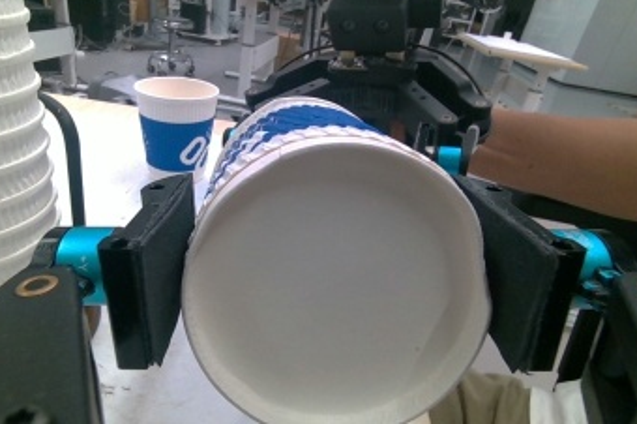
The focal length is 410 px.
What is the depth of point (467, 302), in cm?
8.3
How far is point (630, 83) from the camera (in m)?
3.640
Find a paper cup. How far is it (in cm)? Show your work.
Position in the image: (336, 301)
Edges: (197, 226), (483, 331)
Size in pixels = √((483 − 197)² + (331 − 226)²) = 305 px
True size ≈ 6.2 cm
Depth = focal length × true size / size in pixels = 410 × 6.2 / 305 = 8.3 cm
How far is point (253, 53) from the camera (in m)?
2.686
